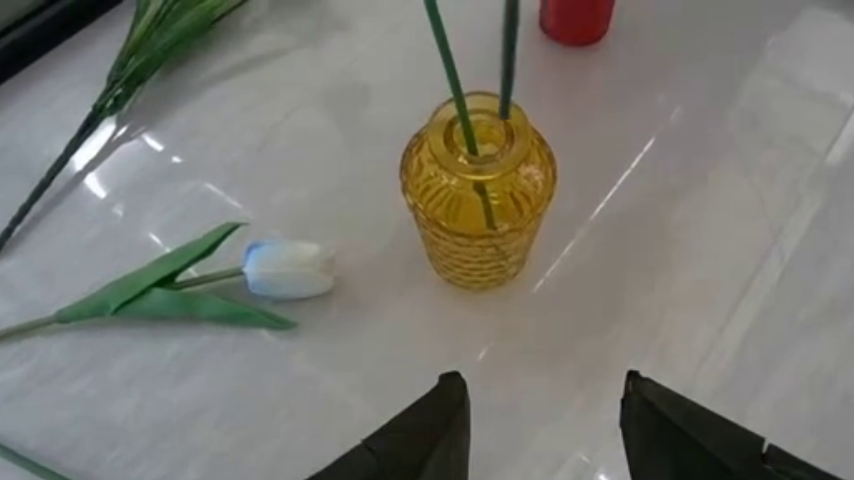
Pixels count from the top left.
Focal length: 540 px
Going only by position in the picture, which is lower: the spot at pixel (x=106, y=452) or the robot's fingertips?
the spot at pixel (x=106, y=452)

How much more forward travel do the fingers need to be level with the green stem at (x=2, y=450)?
12.6 centimeters

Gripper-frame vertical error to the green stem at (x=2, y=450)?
10.3 centimeters down

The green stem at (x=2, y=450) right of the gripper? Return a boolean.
false

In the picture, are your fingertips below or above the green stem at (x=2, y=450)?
above

